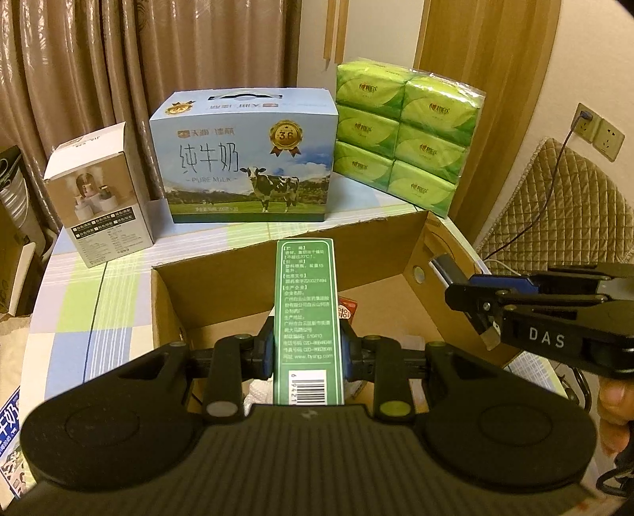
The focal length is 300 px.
**Question:** Give me the depth of the white product box near 99,206. In millimetres, please. Roughly is fine.
**Answer:** 348 mm

**Question:** Distance between the blue milk case near 250,159 and the spot at pixel 526,292 please
In millimetres, please. Roughly is fine.
**Answer:** 384 mm

**Question:** How far does the green tissue pack near 404,139 lie from the point of view of this shot? In millimetres, please. Roughly is fine.
**Answer:** 492 mm

**Question:** What distance separates the spot at pixel 76,154 from the camera? In millimetres, please. Roughly is fine.
**Answer:** 310 mm

**Question:** Depth-wise, the blue milk case near 250,159 or the green medicine box near 305,318: which comes first?
**Answer:** The green medicine box

**Question:** Can you tell how far the small red-and-white packet near 348,309 is from the camera? In millimetres, please. Roughly is fine.
**Answer:** 388 mm

